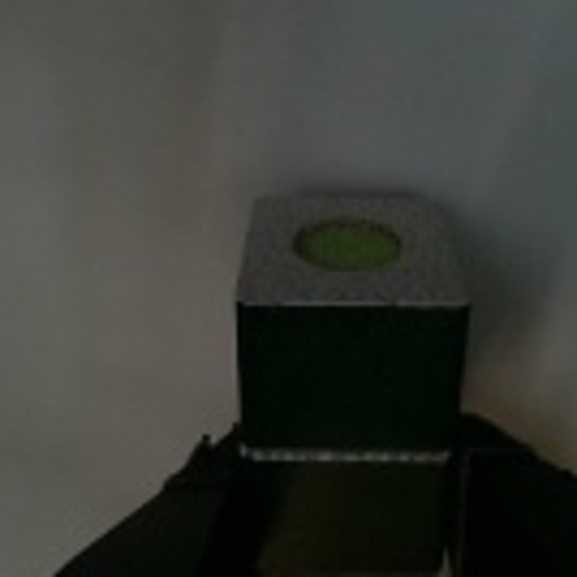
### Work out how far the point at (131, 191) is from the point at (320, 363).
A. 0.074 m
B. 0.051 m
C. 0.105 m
A

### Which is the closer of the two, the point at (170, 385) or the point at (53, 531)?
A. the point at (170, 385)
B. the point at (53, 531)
A

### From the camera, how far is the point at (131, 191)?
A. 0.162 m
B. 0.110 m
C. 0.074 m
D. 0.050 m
A

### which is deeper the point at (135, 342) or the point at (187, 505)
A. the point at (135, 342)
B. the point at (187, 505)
A

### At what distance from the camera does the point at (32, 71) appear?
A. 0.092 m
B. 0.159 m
B

